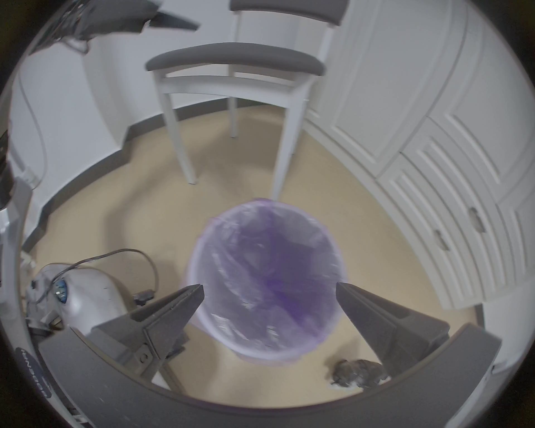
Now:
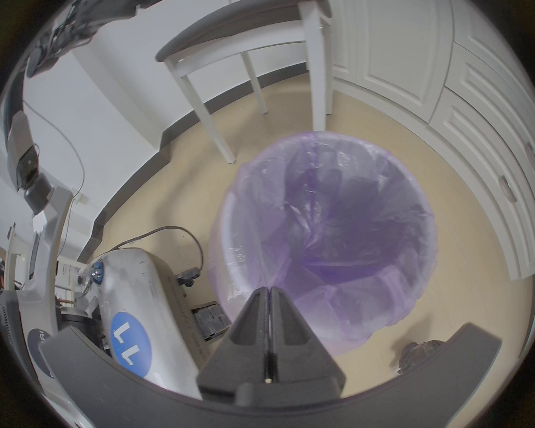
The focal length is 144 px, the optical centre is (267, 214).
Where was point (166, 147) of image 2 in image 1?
[127, 144]
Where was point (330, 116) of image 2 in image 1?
[293, 155]
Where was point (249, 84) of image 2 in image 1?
[225, 101]
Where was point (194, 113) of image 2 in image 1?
[162, 116]
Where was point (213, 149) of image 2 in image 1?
[176, 162]
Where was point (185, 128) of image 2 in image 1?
[151, 128]
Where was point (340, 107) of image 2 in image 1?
[303, 148]
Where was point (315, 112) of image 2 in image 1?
[278, 166]
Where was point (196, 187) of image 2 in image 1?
[153, 201]
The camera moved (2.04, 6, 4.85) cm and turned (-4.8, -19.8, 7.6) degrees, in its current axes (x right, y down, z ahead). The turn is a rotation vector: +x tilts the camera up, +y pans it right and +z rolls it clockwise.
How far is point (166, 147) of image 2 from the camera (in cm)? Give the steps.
In image 1: (127, 144)
Lens distortion: too large to triangulate
Estimated depth ≈ 73.3 cm
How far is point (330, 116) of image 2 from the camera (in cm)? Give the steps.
In image 1: (293, 155)
Lens distortion: too large to triangulate
Estimated depth ≈ 54.3 cm
